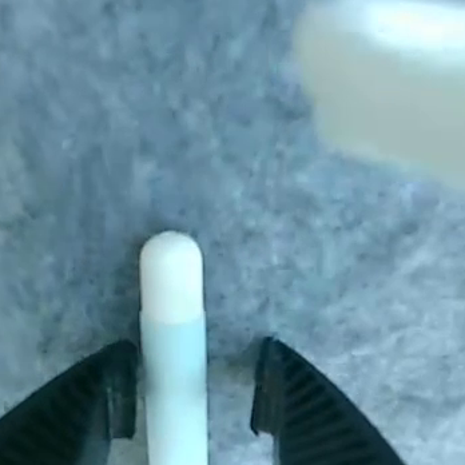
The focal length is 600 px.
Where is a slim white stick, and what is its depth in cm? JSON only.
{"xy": [171, 259], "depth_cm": 11.3}
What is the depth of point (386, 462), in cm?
9.1
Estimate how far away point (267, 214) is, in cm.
11.6
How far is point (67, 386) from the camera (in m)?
0.108
